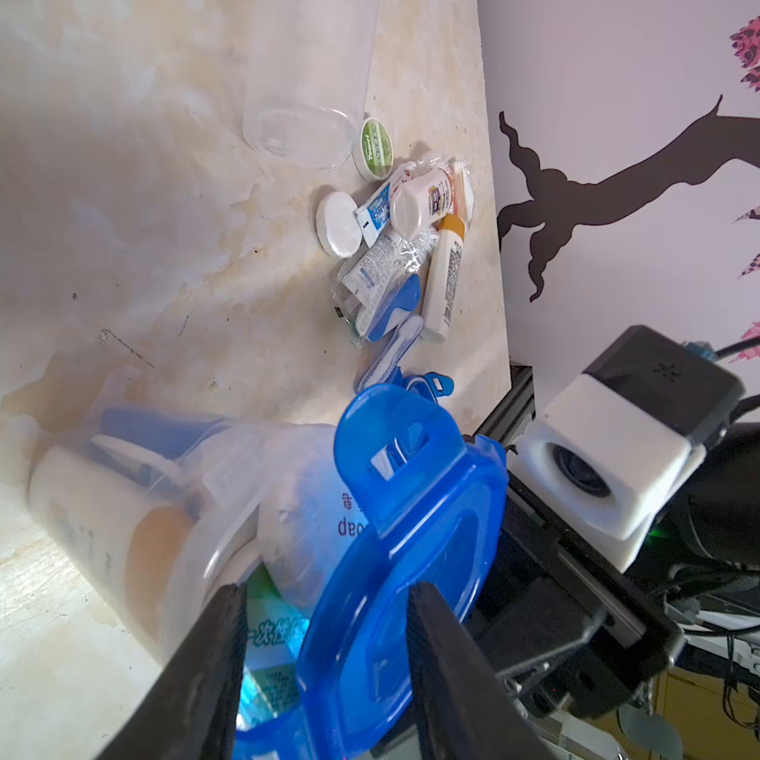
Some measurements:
Question: As the gripper's camera sees it, which way, up or down, to aim at the lid at (339, 233)?
Answer: up

Question: fingertips to the lid at (339, 233), forward component along the tool axis only in cm? No need to be exact.
Answer: 26

Question: Operator question: is the lid at (339, 233) on the right of the gripper?
Answer: yes

